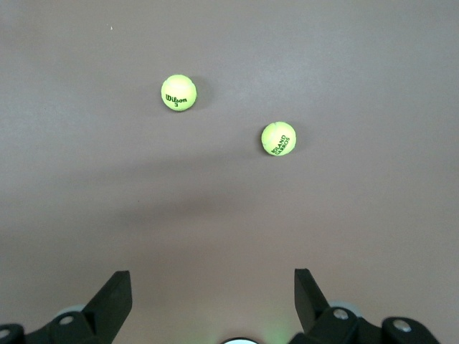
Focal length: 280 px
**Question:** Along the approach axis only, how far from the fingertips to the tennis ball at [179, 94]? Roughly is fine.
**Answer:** 38 cm

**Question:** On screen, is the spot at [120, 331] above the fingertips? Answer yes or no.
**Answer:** no

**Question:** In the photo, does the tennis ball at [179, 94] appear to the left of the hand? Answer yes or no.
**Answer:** yes

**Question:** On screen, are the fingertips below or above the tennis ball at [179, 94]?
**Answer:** below

